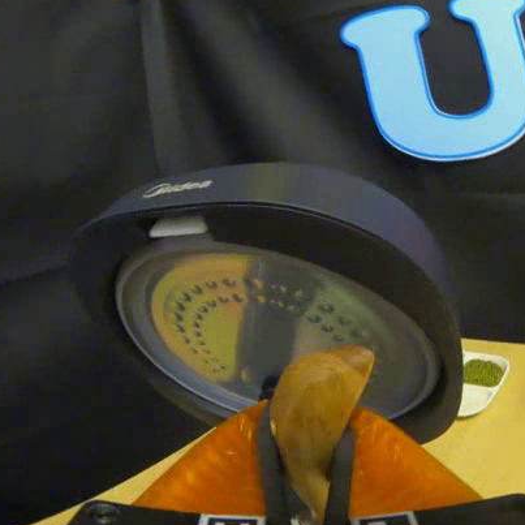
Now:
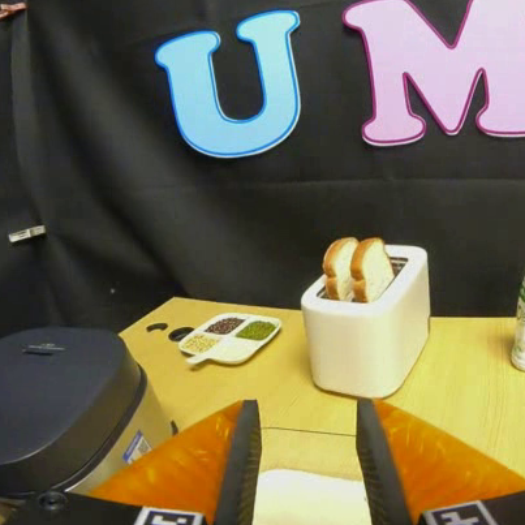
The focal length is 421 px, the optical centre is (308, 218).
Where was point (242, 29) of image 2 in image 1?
[458, 6]
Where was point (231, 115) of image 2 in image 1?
[446, 109]
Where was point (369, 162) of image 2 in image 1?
out of view
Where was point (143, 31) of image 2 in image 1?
[322, 5]
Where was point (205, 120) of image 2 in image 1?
[411, 113]
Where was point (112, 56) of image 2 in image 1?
[280, 33]
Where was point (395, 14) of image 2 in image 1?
out of view
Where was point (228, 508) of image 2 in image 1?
on the gripper
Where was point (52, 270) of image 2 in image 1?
hidden
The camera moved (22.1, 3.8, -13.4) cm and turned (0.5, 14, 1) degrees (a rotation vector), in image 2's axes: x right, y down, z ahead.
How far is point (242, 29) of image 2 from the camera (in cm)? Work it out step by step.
Match in image 1: (458, 6)
Lens distortion: too large to triangulate
Depth by eye ≈ 75.6 cm
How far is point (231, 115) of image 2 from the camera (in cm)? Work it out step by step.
Match in image 1: (446, 109)
Lens distortion: too large to triangulate
Depth by eye ≈ 81.0 cm
